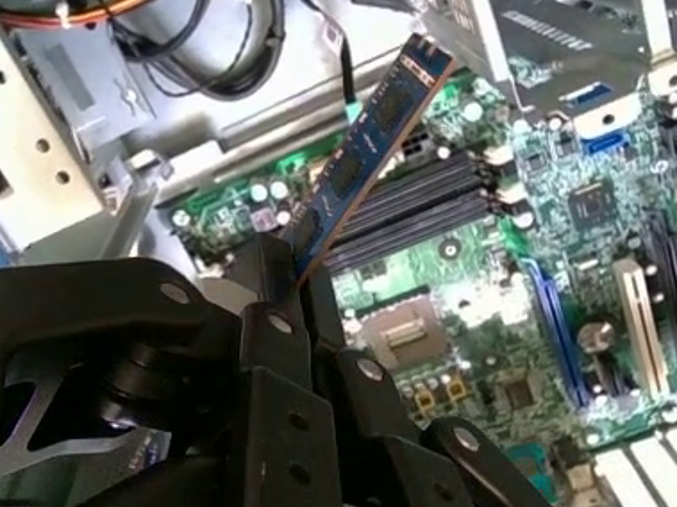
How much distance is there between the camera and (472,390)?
16.38 inches

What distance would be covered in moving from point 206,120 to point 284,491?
0.963 ft

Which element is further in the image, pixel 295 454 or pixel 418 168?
pixel 418 168

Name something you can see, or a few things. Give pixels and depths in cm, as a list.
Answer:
- ram [372,152]: 14.0 cm

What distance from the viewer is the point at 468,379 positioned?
1.353 ft

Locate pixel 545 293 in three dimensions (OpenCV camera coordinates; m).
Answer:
(0.107, 0.022, 0.381)

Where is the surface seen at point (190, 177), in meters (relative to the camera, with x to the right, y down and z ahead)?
(-0.075, -0.038, 0.353)

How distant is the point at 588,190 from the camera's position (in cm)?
36.6

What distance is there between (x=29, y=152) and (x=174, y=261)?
0.190m

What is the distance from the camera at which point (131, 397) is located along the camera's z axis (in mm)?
104

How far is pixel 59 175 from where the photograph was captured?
19.4cm

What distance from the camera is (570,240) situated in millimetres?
379

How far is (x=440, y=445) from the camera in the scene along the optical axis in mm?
111

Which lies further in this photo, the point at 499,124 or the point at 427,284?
the point at 427,284

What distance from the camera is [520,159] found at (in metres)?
0.357

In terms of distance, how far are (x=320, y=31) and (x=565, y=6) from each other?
0.105m

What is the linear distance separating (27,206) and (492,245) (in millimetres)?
247
